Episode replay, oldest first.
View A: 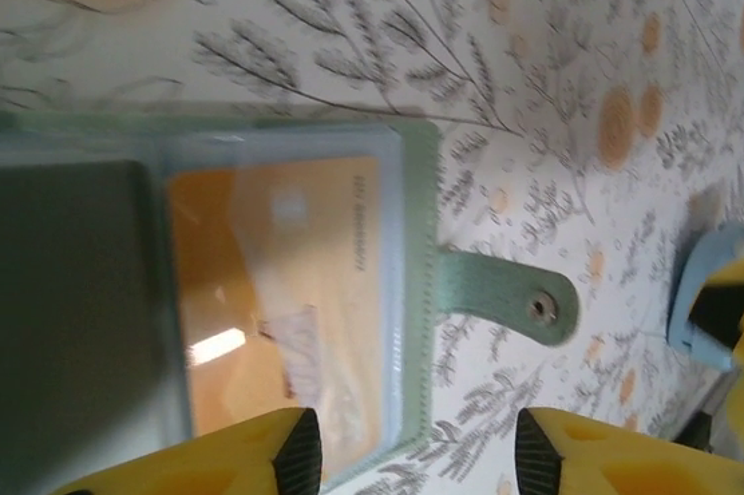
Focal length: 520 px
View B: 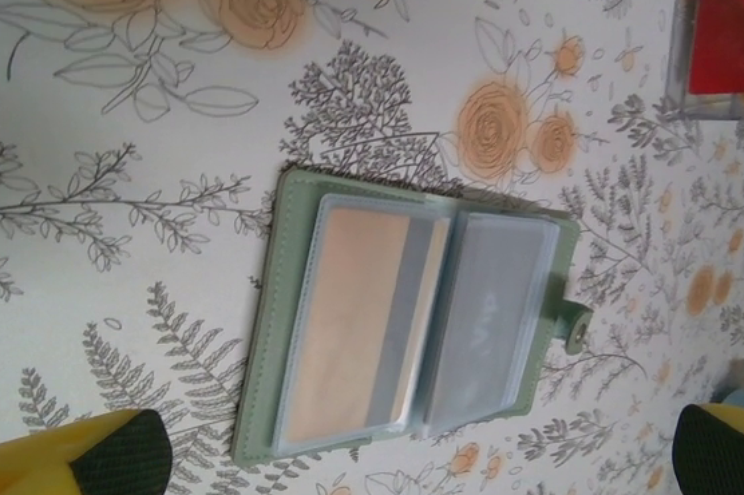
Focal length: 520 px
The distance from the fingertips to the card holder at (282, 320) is 3.8 inches.
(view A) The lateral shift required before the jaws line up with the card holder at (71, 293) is 2.4 inches left.
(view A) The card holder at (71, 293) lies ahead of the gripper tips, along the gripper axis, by 0.3 inches.
